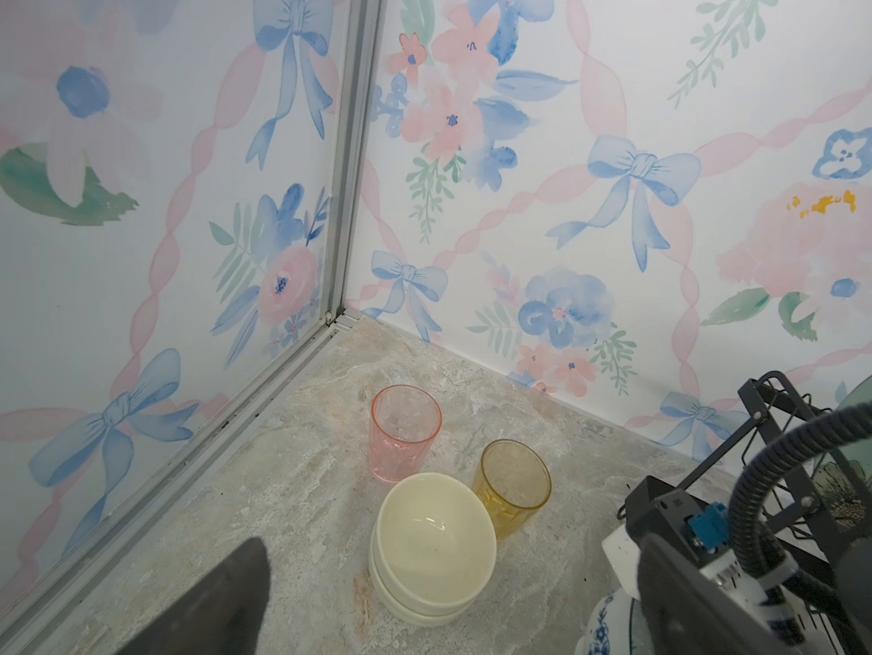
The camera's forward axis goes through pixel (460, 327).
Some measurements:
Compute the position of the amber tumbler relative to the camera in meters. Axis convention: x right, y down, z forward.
(0.064, 0.150, 0.417)
